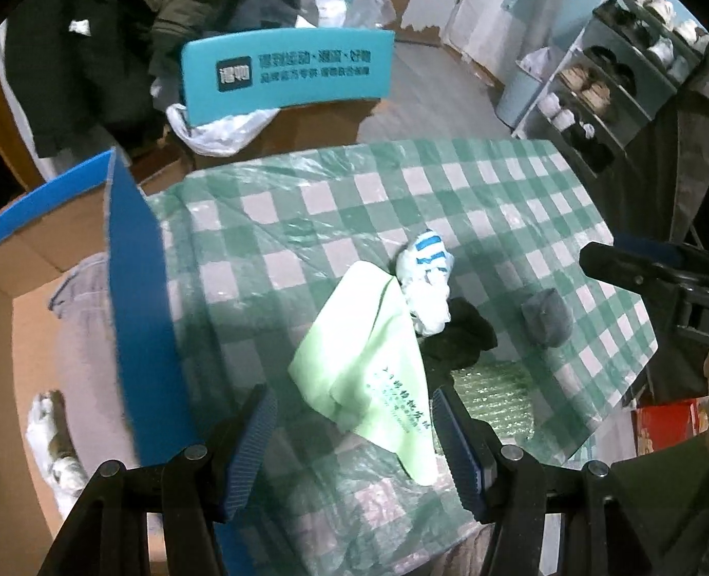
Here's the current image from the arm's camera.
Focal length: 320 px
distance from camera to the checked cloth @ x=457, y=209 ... 35 cm.
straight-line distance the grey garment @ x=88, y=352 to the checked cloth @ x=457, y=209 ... 38 cm.
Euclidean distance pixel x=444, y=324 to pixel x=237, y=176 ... 24 cm.
